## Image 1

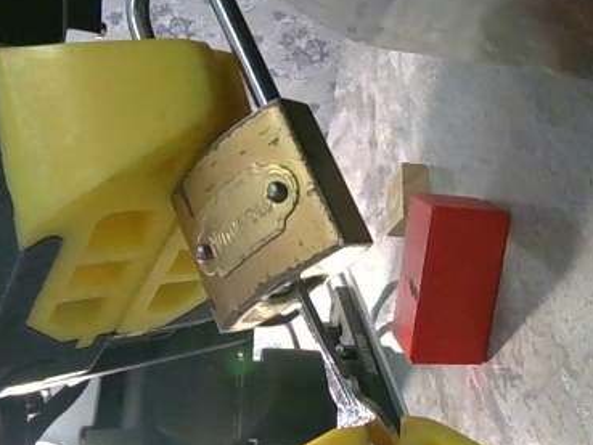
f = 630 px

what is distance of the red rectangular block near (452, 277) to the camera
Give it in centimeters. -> 21.9
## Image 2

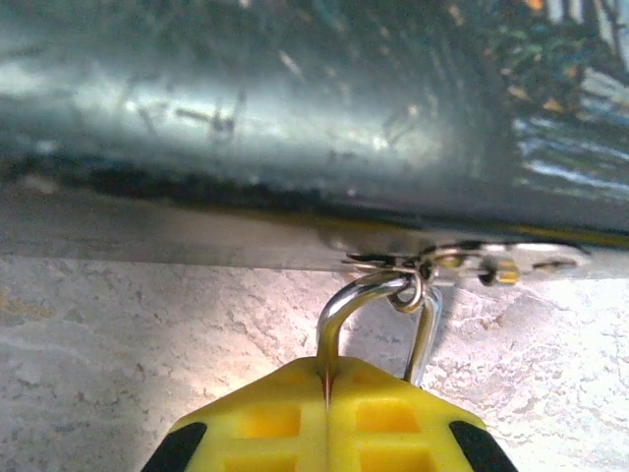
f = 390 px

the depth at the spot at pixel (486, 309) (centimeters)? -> 14.6
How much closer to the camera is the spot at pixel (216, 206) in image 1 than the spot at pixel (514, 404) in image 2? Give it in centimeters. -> 4.8
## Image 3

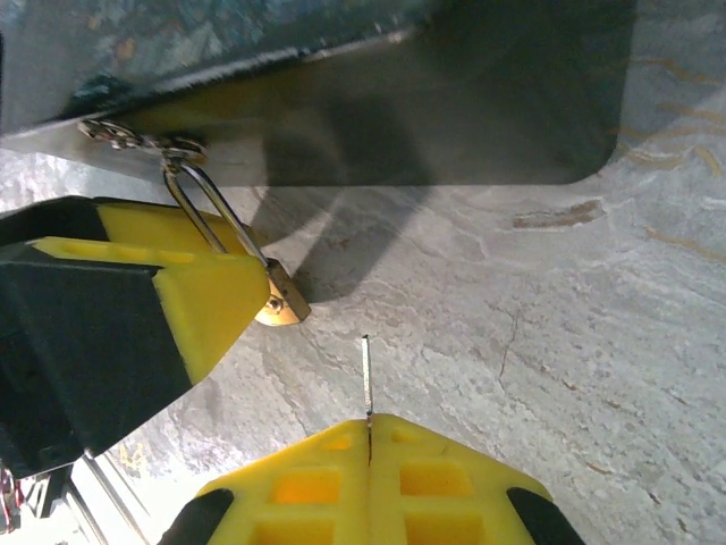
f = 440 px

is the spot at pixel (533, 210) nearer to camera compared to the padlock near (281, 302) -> Yes
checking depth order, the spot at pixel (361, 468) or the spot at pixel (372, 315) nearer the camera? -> spot at pixel (361, 468)
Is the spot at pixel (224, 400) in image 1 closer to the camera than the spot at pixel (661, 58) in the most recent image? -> No
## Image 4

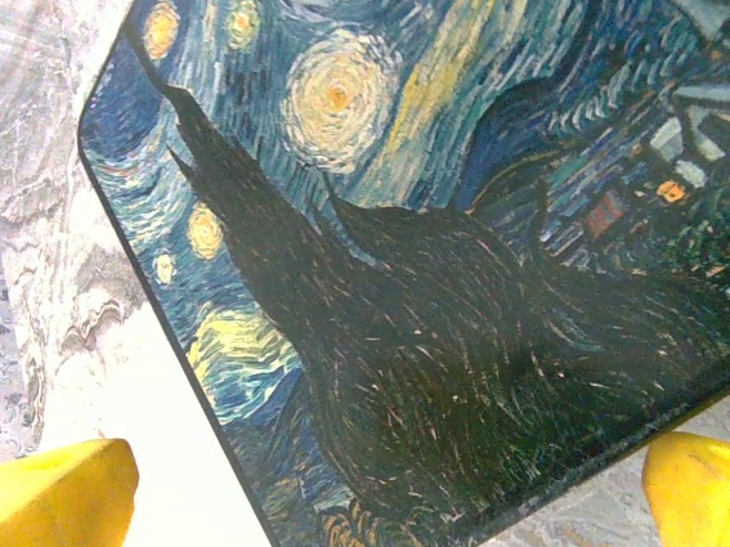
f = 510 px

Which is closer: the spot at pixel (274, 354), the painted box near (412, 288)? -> painted box near (412, 288)
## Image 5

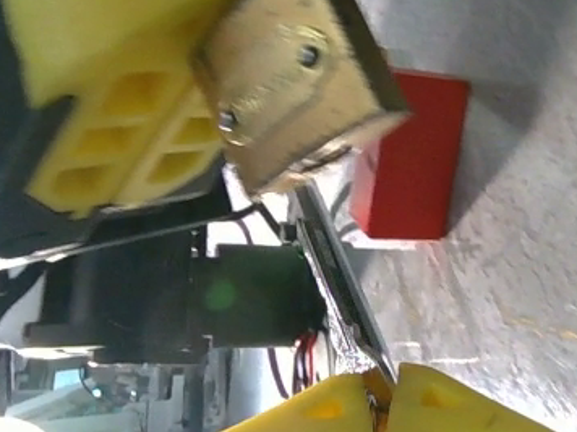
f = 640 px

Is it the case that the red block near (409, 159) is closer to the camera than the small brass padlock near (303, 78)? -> No
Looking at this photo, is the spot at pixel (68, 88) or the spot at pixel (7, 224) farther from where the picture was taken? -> spot at pixel (7, 224)
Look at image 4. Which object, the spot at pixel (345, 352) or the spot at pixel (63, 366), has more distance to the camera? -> spot at pixel (63, 366)
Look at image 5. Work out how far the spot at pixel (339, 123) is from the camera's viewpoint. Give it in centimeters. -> 8.1
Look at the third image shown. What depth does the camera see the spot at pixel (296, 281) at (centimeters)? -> 18.4
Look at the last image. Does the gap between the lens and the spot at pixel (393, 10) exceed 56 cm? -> No
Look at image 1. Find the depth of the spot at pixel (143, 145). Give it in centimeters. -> 9.5
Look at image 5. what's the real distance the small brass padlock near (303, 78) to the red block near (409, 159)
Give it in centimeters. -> 13.9
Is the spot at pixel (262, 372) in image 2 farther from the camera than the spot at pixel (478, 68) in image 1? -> No
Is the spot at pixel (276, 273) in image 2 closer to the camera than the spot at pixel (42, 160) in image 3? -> Yes
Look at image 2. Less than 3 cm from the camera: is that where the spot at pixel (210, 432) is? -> No
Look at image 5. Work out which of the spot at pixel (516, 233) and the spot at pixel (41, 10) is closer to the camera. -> spot at pixel (41, 10)
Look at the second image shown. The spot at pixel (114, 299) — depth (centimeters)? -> 9.6
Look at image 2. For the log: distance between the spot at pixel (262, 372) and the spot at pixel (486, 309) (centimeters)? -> 8.9
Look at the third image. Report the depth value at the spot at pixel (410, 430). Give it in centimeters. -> 8.3
